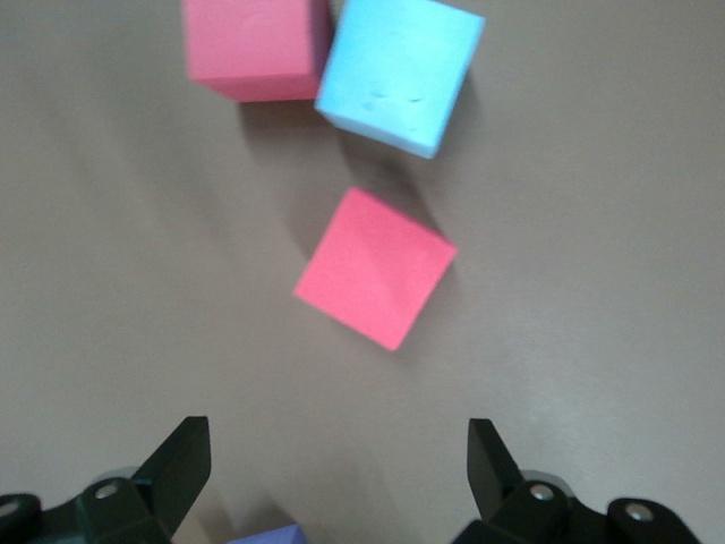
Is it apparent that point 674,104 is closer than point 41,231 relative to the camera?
Yes

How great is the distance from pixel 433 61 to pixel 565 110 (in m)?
0.099

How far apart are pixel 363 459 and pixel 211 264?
0.169 metres

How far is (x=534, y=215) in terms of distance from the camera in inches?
10.35

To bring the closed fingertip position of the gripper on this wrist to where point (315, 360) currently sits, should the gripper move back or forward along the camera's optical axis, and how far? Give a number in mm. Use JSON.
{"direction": "forward", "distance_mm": 130}

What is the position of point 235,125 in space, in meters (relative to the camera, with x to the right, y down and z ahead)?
(-0.081, -0.094, 0.271)

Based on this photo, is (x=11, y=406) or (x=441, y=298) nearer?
(x=441, y=298)

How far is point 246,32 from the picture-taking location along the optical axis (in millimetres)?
204

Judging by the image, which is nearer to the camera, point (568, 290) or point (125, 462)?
point (568, 290)

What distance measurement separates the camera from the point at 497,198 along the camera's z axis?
0.263 meters

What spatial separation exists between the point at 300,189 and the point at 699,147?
0.232 meters

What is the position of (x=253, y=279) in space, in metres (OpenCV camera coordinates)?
(-0.074, 0.002, 0.288)

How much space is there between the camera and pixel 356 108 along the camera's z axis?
0.206 meters

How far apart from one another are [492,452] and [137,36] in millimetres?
301

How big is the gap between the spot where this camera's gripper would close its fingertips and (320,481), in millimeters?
170

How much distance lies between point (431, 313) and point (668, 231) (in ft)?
0.485

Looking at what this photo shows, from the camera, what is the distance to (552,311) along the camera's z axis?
0.272 meters

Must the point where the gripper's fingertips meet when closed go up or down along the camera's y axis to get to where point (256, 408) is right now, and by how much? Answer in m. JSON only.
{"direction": "down", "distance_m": 0.030}

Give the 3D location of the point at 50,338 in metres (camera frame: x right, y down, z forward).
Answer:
(-0.227, 0.044, 0.312)

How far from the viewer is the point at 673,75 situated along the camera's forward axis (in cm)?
24.1

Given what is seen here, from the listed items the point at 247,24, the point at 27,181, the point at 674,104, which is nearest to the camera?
the point at 247,24

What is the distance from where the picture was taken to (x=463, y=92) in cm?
25.5

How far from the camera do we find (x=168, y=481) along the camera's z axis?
0.395 ft

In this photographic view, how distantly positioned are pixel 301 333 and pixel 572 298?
17.3cm

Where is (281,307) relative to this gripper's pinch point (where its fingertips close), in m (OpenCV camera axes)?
(-0.045, -0.042, 0.126)

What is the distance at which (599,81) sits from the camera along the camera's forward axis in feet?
0.806

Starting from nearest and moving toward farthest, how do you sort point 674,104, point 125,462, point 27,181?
point 674,104 < point 27,181 < point 125,462
